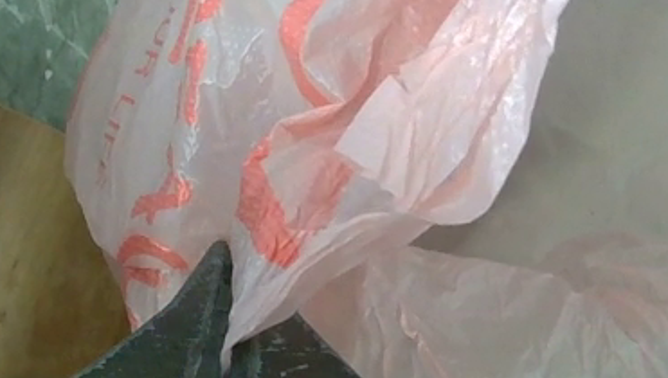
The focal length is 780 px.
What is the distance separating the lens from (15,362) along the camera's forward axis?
1.169 ft

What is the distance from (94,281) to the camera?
0.359 metres

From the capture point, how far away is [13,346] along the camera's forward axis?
35.7 centimetres

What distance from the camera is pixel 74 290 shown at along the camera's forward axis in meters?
0.358

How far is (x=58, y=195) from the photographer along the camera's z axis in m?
0.362

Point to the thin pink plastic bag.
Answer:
[362,20]

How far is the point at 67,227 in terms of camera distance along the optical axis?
360mm

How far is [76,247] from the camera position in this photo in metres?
0.360

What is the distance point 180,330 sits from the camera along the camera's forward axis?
0.323 ft
